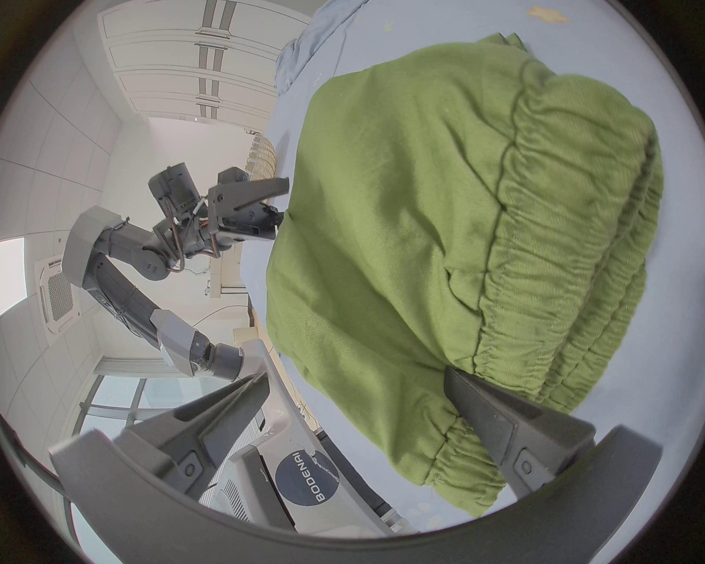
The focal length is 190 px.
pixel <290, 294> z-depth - 12 cm.
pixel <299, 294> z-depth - 12 cm.
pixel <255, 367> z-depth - 37 cm.
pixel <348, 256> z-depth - 12 cm.
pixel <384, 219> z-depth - 9 cm.
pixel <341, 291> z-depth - 12 cm.
